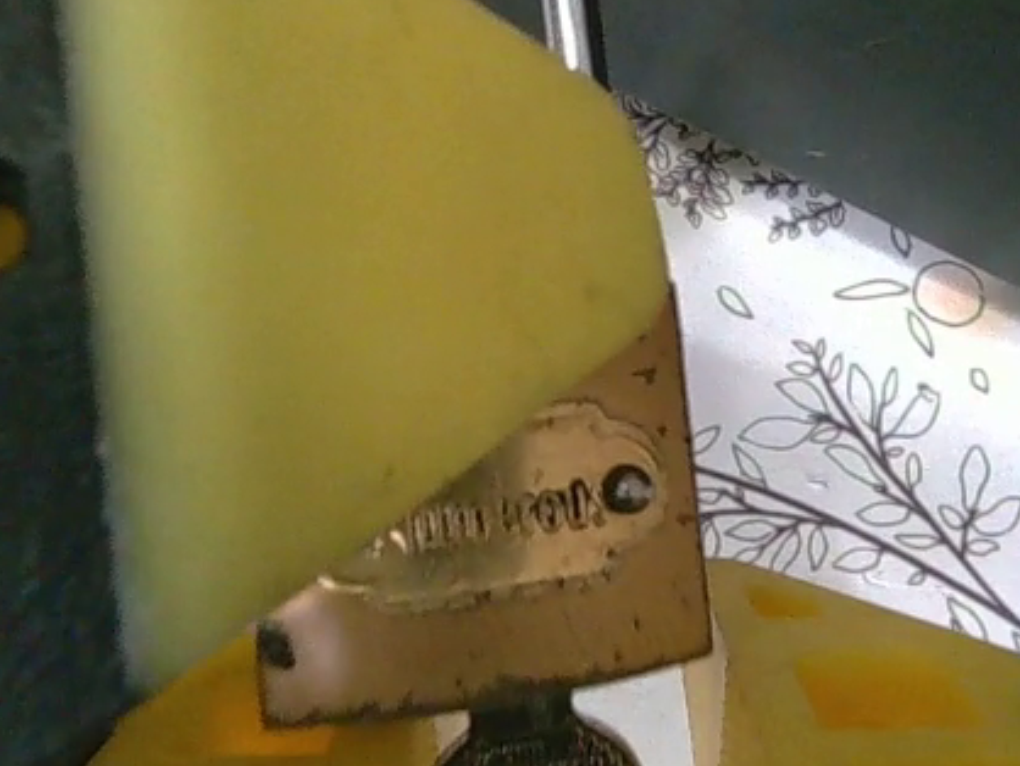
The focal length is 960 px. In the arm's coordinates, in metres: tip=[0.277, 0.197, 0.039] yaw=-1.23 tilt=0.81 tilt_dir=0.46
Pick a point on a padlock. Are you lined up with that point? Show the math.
Padlock: at (523, 520)
Where the gripper would land, going straight down: (578, 611)
Offset right in the image ≈ 0.002 m
Offset up in the image ≈ 0.006 m
Image right, in the arm's axes = (cos(yaw), sin(yaw)) = (cos(-1.23), sin(-1.23)) = (0.334, -0.942)
Image up, in the arm's axes = (-sin(yaw), cos(yaw)) = (0.942, 0.334)
Move = offset right · image right + offset up · image up = 0.002 · (0.334, -0.942) + 0.006 · (0.942, 0.334) = (0.006, 0.000) m
Target = tip + move = (0.277, 0.197) + (0.006, 0.000) = (0.283, 0.197) m
Length of the move = √(0.006² + 0.000²) = 0.006 m
Lined up (within 0.02 m)? 0.006 < 0.02, so yes
